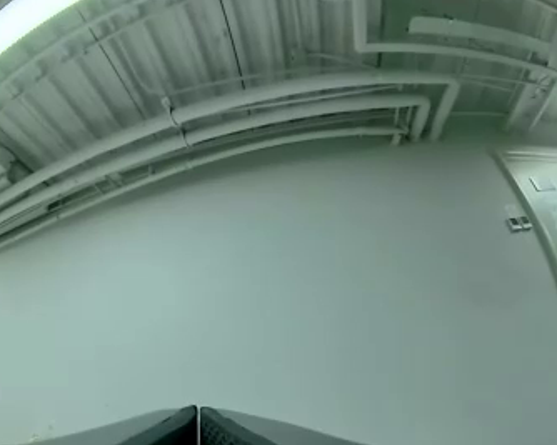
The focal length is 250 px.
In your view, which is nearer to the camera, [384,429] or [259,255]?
[384,429]

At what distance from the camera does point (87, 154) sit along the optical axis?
1349 mm

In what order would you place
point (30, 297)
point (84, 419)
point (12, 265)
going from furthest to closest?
point (12, 265), point (30, 297), point (84, 419)

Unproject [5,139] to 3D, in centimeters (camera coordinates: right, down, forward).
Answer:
(-201.4, -84.4, 126.9)

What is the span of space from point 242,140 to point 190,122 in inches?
14.09

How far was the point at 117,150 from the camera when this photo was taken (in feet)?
5.229

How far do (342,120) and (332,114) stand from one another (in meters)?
0.107

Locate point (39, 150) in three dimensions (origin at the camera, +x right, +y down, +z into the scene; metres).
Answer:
(-1.845, -0.730, 1.487)

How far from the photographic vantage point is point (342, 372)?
1027mm

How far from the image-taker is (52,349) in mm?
1056

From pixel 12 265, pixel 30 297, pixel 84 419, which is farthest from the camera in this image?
pixel 12 265

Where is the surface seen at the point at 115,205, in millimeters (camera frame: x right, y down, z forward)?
(-1251, -190, 1735)

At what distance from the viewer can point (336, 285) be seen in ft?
4.185

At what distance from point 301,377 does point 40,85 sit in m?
2.342

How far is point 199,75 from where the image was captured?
1551 millimetres

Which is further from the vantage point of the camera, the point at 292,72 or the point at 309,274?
the point at 292,72

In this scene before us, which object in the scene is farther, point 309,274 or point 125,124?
point 125,124

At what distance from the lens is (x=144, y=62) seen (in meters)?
1.373

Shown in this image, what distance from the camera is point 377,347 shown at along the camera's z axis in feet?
3.580

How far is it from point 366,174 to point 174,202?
1.285 meters

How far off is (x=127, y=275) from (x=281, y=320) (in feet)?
3.278

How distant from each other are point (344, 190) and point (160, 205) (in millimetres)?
1222

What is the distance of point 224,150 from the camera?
1.674m
